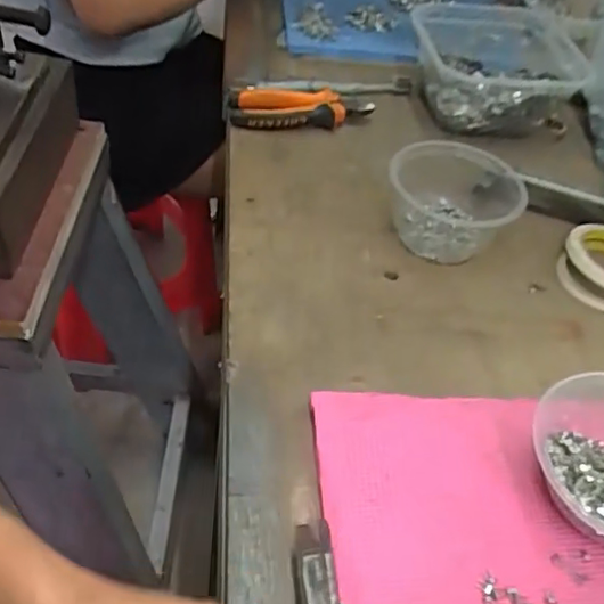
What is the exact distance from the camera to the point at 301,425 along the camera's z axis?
461 millimetres

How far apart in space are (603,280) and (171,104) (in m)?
0.637

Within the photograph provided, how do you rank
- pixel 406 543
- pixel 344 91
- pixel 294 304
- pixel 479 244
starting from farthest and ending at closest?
pixel 344 91
pixel 479 244
pixel 294 304
pixel 406 543

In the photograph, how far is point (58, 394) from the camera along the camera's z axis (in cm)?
62.1

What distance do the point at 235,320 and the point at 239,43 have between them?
42.6 cm

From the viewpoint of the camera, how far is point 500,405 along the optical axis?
48.7 centimetres

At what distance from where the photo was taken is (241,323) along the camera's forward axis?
1.703 ft

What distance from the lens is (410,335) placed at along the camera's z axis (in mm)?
538

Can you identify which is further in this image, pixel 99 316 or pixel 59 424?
pixel 99 316

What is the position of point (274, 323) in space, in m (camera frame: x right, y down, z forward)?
(-0.022, 0.017, 0.528)

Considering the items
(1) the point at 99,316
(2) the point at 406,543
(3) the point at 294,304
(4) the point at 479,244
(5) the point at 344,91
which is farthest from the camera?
(1) the point at 99,316

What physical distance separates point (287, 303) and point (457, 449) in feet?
0.571

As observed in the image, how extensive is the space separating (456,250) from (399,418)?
0.647ft

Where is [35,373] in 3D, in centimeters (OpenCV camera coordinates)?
(-23.8, 6.4, 58.9)

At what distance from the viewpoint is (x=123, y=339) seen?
1.031 meters

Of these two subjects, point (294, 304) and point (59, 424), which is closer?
point (294, 304)

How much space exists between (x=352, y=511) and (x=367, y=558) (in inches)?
1.21

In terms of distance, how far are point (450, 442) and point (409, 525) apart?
71mm

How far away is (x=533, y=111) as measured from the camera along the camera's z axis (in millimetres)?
720

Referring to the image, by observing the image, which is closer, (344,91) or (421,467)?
(421,467)

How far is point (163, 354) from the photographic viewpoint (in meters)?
1.035

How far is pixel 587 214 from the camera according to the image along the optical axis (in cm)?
63.7

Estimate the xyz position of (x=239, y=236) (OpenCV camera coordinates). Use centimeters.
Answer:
(-5.4, -5.6, 57.9)
